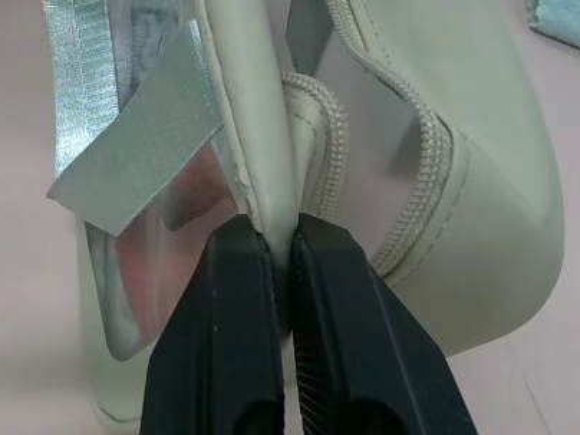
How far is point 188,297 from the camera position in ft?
0.245

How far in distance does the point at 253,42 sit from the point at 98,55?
0.408 feet

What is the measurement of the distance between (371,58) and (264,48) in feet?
0.071

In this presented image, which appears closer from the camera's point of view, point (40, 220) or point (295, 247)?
point (295, 247)

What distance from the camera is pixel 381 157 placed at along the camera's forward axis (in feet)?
0.343

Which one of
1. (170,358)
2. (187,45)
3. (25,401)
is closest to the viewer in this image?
(170,358)

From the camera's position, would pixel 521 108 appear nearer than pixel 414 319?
No

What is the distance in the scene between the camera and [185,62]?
3.99 inches

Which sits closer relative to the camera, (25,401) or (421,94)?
(421,94)

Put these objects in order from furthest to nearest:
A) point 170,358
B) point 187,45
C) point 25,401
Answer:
point 25,401
point 187,45
point 170,358

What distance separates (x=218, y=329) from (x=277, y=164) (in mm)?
31

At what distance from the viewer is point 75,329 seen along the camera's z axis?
8.13 inches

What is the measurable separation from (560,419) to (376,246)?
0.234 metres

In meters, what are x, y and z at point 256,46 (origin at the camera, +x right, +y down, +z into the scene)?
(-0.006, -0.029, 0.094)

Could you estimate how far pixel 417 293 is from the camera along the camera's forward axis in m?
0.116

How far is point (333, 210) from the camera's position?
0.344ft

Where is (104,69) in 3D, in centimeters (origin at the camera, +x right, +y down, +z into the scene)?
(-6.7, -5.4, 19.5)

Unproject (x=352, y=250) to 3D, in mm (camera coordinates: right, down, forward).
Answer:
(9, 5, 82)

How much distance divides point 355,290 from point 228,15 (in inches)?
2.03

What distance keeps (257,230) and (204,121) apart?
0.091 ft

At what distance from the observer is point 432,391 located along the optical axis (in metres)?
0.067

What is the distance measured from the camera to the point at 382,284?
7.7 cm

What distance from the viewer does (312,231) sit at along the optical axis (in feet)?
0.284
